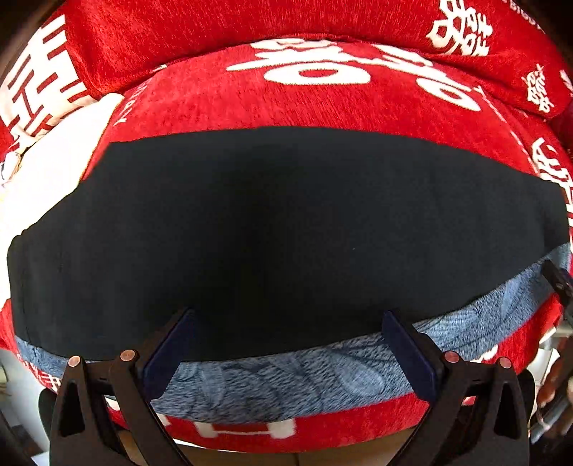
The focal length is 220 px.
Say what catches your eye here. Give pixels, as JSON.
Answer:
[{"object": "back cushion", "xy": [215, 32]}]

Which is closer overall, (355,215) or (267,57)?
(355,215)

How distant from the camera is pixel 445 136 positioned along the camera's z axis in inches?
6.10

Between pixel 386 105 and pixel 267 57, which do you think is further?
pixel 267 57

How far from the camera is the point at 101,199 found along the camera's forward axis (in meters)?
0.124

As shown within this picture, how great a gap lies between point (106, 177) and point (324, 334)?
193 millimetres

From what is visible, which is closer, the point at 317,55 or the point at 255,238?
the point at 255,238

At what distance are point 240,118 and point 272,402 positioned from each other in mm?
207

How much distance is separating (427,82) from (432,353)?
1.058ft

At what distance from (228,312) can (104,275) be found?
0.317 ft

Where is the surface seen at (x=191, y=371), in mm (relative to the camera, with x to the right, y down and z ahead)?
(-56, 74, 105)

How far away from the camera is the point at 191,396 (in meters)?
0.101

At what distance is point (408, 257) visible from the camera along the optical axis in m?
0.114

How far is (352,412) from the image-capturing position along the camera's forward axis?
101 millimetres

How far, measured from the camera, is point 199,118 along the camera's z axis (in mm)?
170

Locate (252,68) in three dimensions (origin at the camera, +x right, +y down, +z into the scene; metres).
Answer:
(-0.042, -0.209, 0.201)

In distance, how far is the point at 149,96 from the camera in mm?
206

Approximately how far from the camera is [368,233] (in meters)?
0.118
